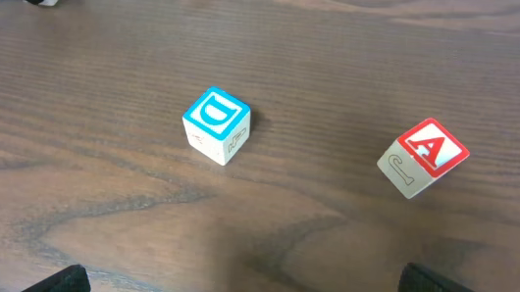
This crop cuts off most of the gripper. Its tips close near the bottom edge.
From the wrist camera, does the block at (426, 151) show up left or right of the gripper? Right
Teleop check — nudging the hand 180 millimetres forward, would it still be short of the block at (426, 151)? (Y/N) N
